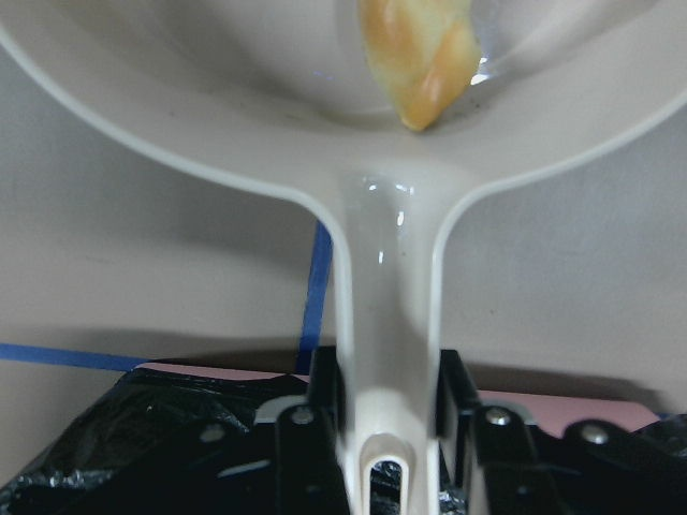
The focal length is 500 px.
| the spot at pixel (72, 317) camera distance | 26.6 centimeters |
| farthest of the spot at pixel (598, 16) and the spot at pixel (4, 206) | The spot at pixel (4, 206) |
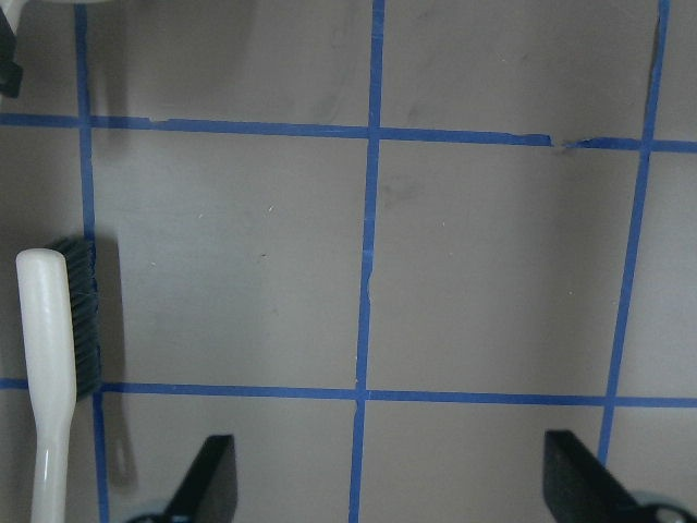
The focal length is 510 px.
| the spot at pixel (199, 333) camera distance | 46.2 centimeters |
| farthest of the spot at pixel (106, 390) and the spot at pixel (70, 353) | The spot at pixel (106, 390) |
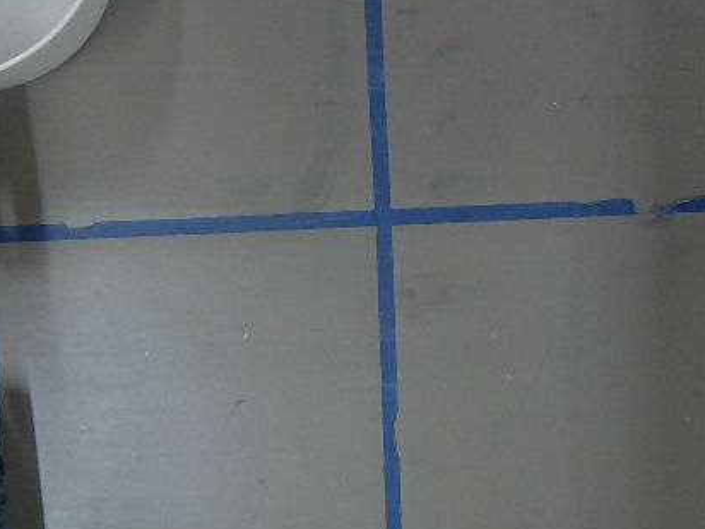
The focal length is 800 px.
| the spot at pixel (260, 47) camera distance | 47.9 centimeters |
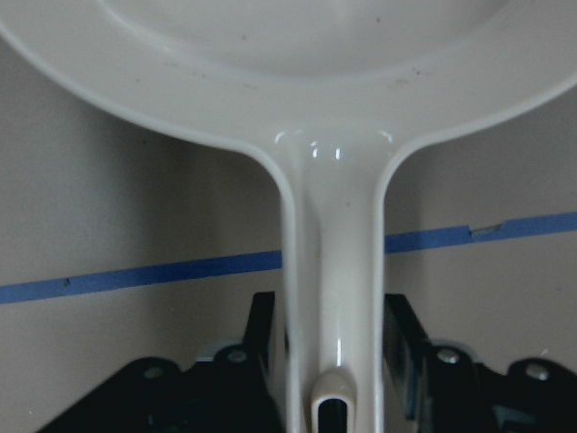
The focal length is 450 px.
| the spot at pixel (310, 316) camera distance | 14.8 centimeters |
